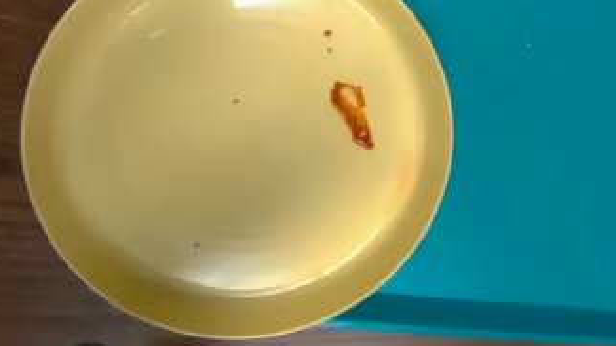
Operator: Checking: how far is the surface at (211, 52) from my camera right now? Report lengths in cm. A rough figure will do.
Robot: 28 cm
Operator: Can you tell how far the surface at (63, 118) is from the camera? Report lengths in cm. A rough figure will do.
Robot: 28 cm
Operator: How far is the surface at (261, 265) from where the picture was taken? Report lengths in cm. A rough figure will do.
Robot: 31 cm
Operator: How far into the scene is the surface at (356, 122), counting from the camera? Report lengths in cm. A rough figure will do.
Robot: 30 cm
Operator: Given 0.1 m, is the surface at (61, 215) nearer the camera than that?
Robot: no
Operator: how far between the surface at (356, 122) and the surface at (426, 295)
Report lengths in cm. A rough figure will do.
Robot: 11 cm
